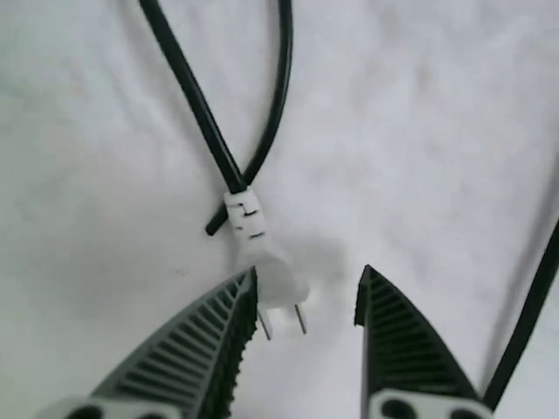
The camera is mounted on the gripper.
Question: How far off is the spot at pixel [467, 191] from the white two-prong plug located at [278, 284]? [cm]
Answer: 6.8 cm

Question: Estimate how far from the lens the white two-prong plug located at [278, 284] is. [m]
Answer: 0.135 m

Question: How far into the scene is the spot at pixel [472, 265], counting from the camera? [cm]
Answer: 13.1 cm

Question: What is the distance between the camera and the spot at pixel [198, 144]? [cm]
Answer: 12.3 cm

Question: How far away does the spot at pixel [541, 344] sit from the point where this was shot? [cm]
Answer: 14.0 cm

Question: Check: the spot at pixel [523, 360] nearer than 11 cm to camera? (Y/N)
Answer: N

